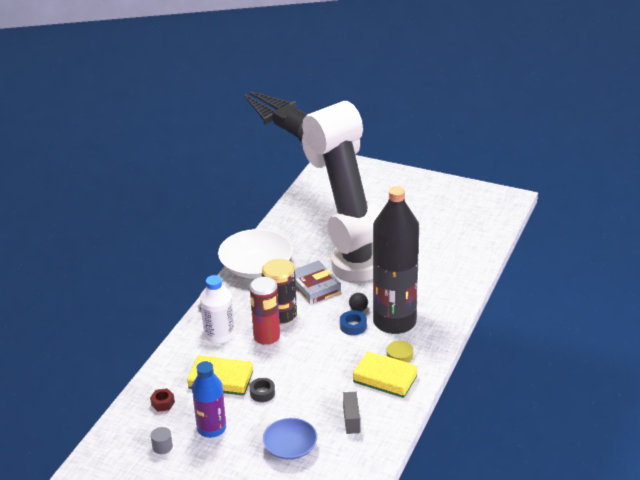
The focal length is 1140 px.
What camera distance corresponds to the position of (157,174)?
13.372ft

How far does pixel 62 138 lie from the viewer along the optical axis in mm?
4299

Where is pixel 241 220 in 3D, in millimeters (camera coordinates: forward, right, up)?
(3829, -264, 66)

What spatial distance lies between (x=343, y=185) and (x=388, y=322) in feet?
0.966

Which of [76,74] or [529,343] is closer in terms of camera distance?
[529,343]

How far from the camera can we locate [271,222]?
257.4cm

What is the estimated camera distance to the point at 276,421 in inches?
79.89

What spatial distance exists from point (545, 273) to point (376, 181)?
3.452ft

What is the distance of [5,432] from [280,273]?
3.995 feet

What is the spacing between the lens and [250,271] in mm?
2421

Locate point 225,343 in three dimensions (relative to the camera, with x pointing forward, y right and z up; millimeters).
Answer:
(2241, -186, -204)

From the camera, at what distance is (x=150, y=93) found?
4568mm

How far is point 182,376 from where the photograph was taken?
216.7cm

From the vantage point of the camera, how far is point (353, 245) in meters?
2.326

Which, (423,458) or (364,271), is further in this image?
(423,458)

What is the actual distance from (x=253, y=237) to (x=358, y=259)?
25.1 centimetres

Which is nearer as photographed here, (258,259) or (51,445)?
(258,259)
